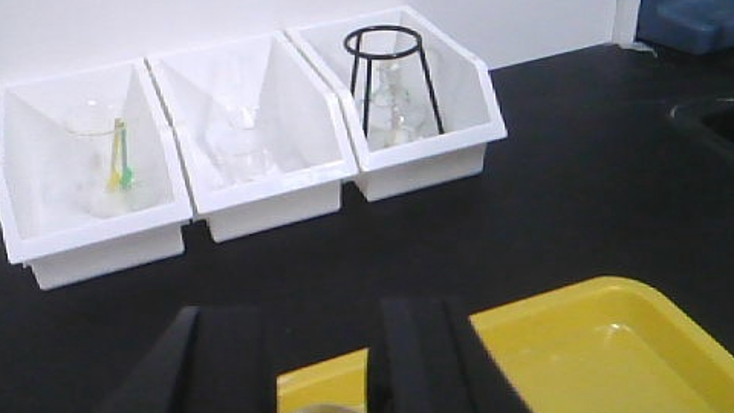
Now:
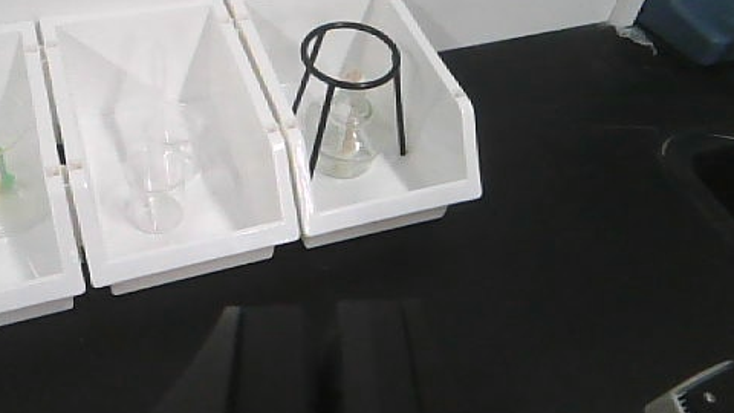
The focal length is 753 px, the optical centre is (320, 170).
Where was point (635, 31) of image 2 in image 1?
[636, 44]
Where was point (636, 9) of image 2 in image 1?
[633, 27]
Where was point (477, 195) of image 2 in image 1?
[503, 135]
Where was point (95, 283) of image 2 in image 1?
[200, 211]
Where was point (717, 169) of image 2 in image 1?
[724, 120]
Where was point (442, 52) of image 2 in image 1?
hidden
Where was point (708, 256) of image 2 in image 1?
[724, 175]
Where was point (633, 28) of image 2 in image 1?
[635, 43]
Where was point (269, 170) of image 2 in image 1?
[329, 124]
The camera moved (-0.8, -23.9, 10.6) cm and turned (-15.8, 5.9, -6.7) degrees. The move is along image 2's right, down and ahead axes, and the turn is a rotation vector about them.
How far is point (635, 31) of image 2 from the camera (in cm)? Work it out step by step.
Same point in image 1: (636, 44)
Lens distortion: small
With the camera's turn undone = (636, 44) rotated by (15.8, -5.9, 6.7) degrees = (595, -139)
Parallax in y = -139 - 31 = -170 px
Pixels from centre = -139 - 170 = -309 px
Depth = (focal length * move down - pixels from centre * move ahead) / parallax = (753 * (-23.9) - (-309) * 10.6) / (-170) = (-17996.7 - (-3275.4)) / (-170) = -14721.3 / (-170) = 86.6 cm
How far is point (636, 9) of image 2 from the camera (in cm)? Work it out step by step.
Same point in image 1: (633, 27)
Lens distortion: small
With the camera's turn undone = (633, 27) rotated by (15.8, -5.9, 6.7) degrees = (596, -158)
Parallax in y = -158 - 9 = -167 px
Pixels from centre = -158 - 170 = -328 px
Depth = (focal length * move down - pixels from centre * move ahead) / parallax = (753 * (-23.9) - (-328) * 10.6) / (-167) = (-17996.7 - (-3476.8)) / (-167) = -14519.9 / (-167) = 86.9 cm
